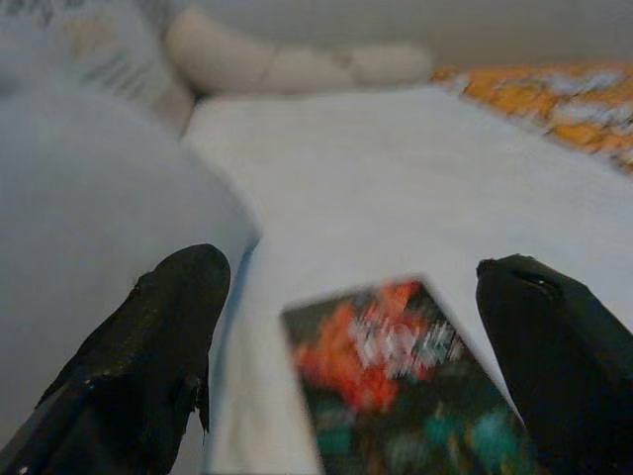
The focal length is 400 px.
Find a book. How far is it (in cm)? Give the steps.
Location: (396, 387)
Edges: (312, 422), (485, 372)
Apparent size = sqrt((485 - 312)^2 + (422 - 372)^2) = 180 px
Real size: about 14.2 cm
Depth = focal length * real size / apparent size = 400 * 14.2 / 180 = 31.6 cm
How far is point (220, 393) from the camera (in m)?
0.31
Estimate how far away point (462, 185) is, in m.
0.63
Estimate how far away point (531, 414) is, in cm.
7.7
